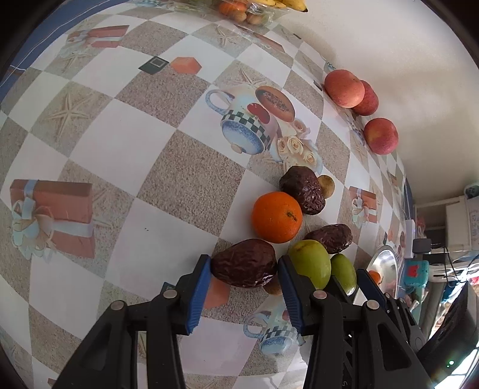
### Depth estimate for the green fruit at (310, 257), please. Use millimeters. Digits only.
132

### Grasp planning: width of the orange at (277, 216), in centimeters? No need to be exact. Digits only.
4

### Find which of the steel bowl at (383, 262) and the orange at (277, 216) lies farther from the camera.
steel bowl

